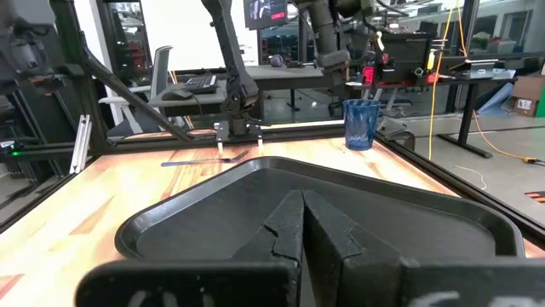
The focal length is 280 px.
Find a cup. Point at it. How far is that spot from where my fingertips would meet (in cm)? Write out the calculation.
Where the fingertips would meet: pixel (303, 200), depth: about 10.9 cm
Cup: pixel (360, 107), depth: about 64.5 cm
Ahead = object depth - fingertip depth = 64.5 - 10.9 = 53.6 cm
Right of the fingertips: about 18.5 cm
Down from the fingertips: about -12.6 cm
Distance = sqrt(ahead^2 + right^2 + down^2) = sqrt(53.6^2 + 18.5^2 + (-12.6)^2) = 58.1 cm
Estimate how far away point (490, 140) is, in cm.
311.8
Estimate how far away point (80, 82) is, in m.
0.64
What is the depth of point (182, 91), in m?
1.10
